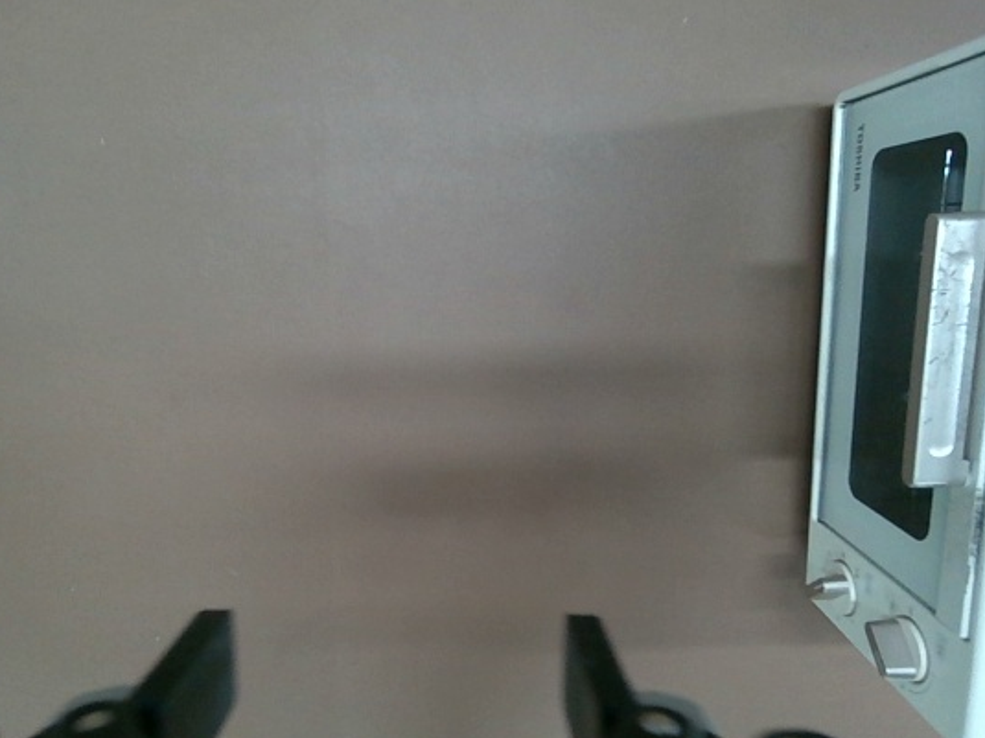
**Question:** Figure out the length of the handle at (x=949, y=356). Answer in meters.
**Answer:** About 0.134 meters, I think.

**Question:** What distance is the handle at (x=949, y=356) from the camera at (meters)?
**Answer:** Roughly 0.339 meters from the viewpoint.

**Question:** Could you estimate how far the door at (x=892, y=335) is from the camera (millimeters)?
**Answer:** Roughly 421 millimeters.

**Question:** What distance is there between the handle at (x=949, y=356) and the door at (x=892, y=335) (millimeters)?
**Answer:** Just about 87 millimeters.

